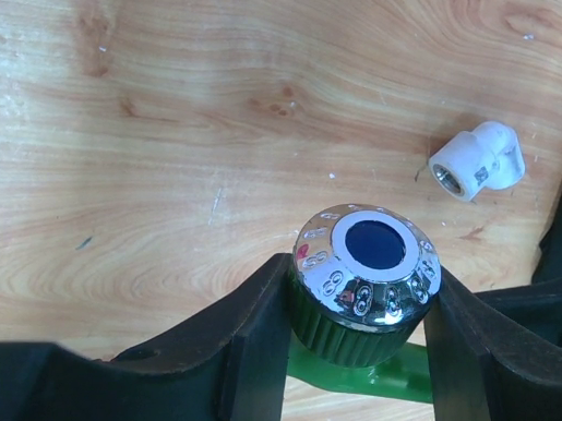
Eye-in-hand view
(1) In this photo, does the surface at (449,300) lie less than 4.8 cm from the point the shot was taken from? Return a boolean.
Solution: false
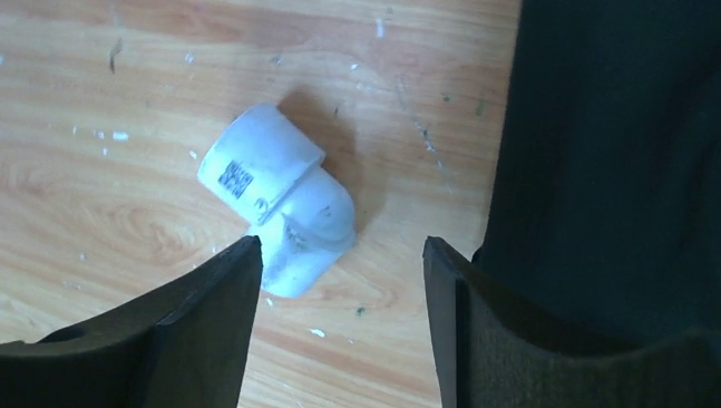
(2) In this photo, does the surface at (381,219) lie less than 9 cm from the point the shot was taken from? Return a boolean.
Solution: false
